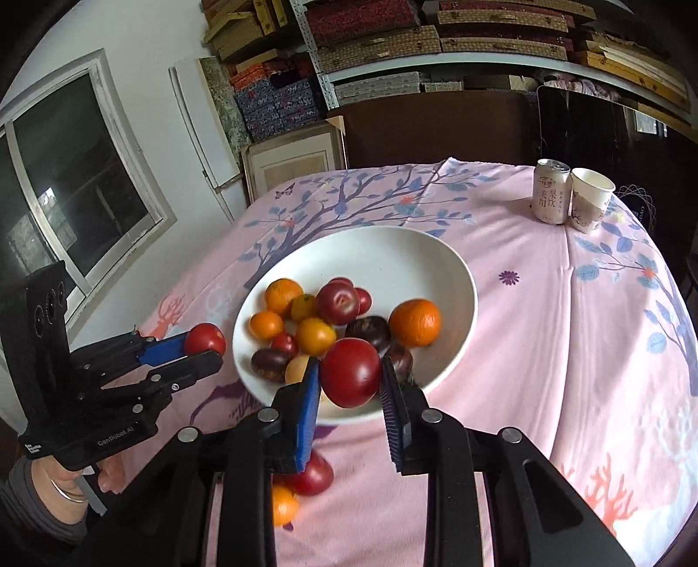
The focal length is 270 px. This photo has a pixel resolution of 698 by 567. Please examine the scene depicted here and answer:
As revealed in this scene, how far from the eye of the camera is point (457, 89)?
811 mm

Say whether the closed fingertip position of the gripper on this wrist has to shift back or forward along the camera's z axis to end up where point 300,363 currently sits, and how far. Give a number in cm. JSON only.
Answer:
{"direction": "forward", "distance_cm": 8.1}

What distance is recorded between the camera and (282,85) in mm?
1119

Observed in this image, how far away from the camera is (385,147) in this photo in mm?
1071

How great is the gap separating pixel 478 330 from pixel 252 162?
1519 mm

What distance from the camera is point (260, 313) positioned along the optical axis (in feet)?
0.91

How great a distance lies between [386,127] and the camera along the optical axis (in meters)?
1.01

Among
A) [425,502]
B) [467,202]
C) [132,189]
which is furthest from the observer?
[132,189]

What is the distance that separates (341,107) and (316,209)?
87.2 centimetres

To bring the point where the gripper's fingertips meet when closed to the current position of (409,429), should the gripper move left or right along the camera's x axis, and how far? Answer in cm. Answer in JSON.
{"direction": "right", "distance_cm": 1.7}

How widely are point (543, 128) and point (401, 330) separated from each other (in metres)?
1.03

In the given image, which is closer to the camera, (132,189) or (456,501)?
(456,501)

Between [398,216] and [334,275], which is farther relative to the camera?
[398,216]

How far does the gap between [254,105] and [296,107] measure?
11.91 inches

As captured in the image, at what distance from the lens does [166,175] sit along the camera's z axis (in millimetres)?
1025

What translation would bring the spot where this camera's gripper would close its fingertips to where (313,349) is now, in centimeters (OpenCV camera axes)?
(-3.5, 1.1, 11.2)

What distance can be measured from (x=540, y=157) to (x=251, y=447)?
1.18m

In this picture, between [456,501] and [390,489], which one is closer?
[456,501]

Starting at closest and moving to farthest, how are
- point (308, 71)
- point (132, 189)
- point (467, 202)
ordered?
point (467, 202), point (132, 189), point (308, 71)

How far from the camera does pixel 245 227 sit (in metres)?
0.55

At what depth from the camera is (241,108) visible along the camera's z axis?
4.033ft

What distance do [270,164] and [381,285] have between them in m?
1.30

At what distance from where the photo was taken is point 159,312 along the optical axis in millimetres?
407

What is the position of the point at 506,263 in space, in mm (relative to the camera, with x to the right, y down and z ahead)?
(191, -42, 289)

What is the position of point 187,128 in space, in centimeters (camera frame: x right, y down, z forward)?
(-87.2, -90.2, 102.5)

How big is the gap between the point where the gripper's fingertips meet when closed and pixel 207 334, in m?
0.11

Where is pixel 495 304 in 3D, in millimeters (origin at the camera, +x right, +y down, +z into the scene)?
(152, 7, 254)
